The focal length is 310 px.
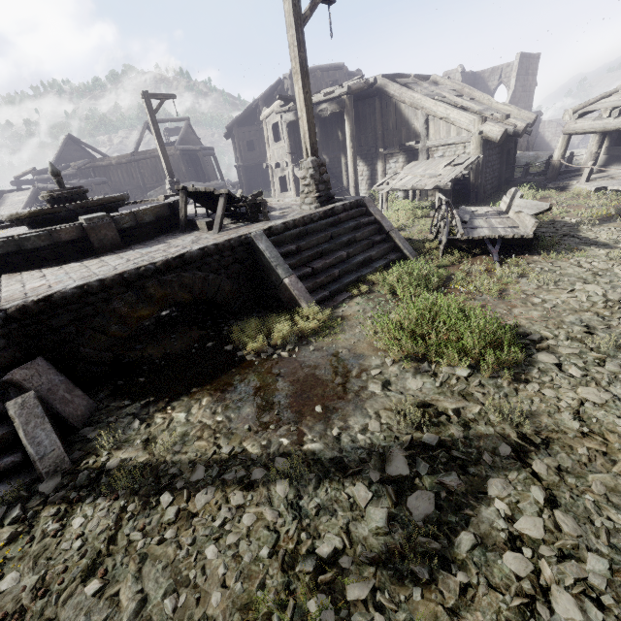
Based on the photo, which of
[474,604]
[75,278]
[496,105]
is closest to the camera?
[474,604]

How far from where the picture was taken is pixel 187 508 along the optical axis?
118 inches

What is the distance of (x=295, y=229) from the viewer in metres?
7.14

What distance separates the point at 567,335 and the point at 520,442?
238cm

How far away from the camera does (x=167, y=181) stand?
15.0 m

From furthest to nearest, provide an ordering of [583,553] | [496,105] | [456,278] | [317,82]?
[317,82] > [496,105] > [456,278] > [583,553]

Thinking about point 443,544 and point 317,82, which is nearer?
point 443,544

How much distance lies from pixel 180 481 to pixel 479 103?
20119 millimetres

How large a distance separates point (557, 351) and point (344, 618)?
13.5 ft

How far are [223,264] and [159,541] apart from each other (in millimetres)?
4538

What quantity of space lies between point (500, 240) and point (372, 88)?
39.1 ft

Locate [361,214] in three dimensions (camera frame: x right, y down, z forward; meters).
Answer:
(1.38, -2.58, 8.39)

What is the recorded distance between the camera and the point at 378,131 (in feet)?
51.4

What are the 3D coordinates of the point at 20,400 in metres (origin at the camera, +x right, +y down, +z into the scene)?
(-3.50, 1.09, 3.76)

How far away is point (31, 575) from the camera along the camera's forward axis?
2.67 m

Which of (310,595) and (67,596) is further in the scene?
(67,596)

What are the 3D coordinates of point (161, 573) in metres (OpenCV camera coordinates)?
(-1.22, 2.16, 2.54)

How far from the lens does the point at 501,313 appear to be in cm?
531

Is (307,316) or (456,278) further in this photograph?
(456,278)

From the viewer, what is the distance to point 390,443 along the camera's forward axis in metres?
3.33

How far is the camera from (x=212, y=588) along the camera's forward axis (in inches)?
94.7

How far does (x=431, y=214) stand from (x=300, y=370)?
1029 cm

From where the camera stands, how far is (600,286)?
5.56 metres
